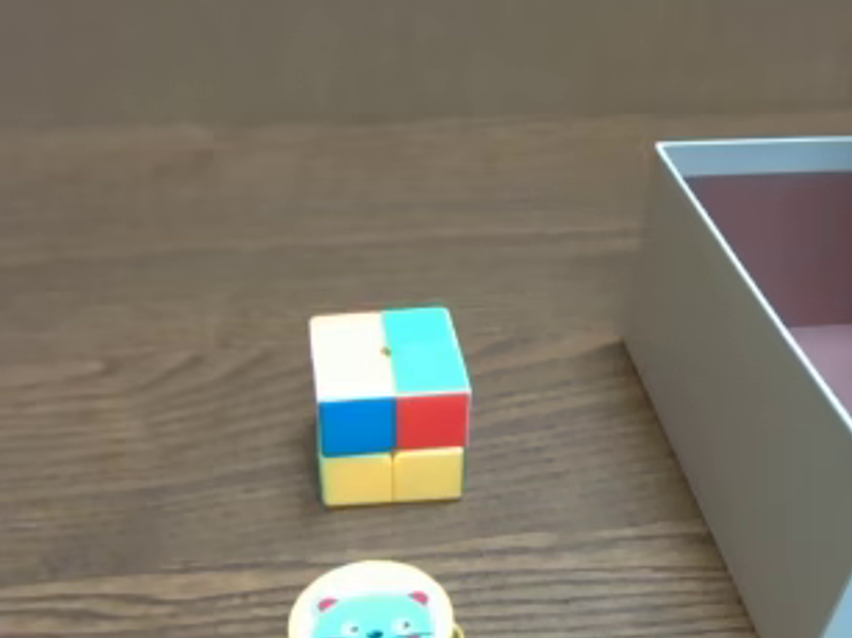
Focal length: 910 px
How wide is the cube @ (389, 370), so I know how far to open the claw? A rough figure will do. Tell me briefly.
Answer:
It's about 0.05 m across.
Depth to the cube @ (389, 370), please. A rough figure will do. Tell me briefly.
Answer:
Looks like 0.30 m.
